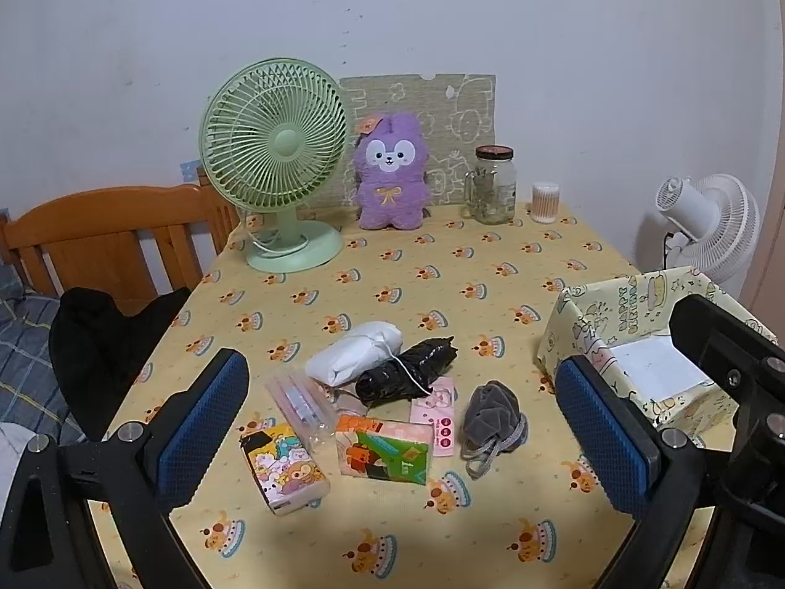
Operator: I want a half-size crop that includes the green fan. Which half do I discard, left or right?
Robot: right
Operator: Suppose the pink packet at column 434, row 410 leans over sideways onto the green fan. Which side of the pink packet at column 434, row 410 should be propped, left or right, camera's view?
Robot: left
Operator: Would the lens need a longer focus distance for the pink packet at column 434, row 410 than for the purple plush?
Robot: no
